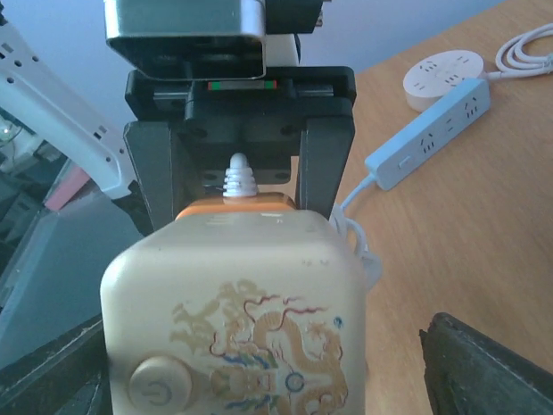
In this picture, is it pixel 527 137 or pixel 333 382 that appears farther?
pixel 527 137

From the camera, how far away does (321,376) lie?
7.3 cm

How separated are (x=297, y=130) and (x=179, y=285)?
0.10m

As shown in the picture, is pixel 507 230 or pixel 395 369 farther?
pixel 507 230

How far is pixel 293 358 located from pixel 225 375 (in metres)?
0.01

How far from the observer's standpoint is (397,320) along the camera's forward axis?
0.33 metres

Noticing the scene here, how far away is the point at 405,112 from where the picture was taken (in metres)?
0.50

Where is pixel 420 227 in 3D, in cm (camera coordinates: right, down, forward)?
(15.5, 2.1, 37.8)

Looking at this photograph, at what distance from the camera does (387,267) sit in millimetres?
368

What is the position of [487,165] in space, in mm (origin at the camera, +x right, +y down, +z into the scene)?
(234, -46, 387)

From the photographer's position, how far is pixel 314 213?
114 mm

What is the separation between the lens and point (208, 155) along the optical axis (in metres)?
0.17

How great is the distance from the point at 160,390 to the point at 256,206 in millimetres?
74

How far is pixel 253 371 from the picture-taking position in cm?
7.2

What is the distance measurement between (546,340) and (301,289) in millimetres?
295

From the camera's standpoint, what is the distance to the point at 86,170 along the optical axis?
0.40 metres

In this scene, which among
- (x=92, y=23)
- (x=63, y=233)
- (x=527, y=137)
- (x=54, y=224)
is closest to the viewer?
(x=527, y=137)

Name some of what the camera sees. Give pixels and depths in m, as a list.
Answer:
- dragon drawing (259,339): 0.072 m
- white power strip (428,134): 0.414 m
- power-symbol button (160,384): 0.071 m
